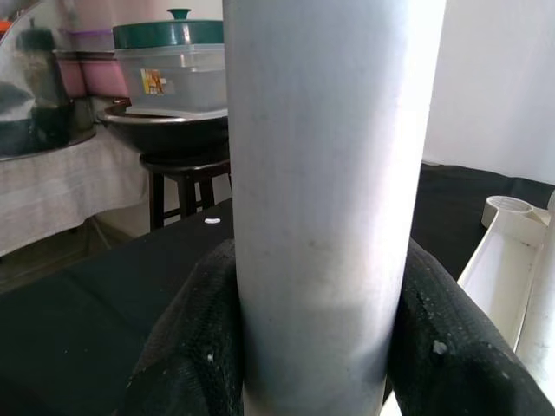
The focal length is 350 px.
1. What distance separates the surface at (359,348) from the camera? (in mm)
65mm.
2. Please estimate how far the surface at (186,302) lies from the surface at (75,153). (in mm)
991mm.
3. Less than 45mm from the camera: is that where the surface at (224,363) is? Reply YES or NO.
NO.
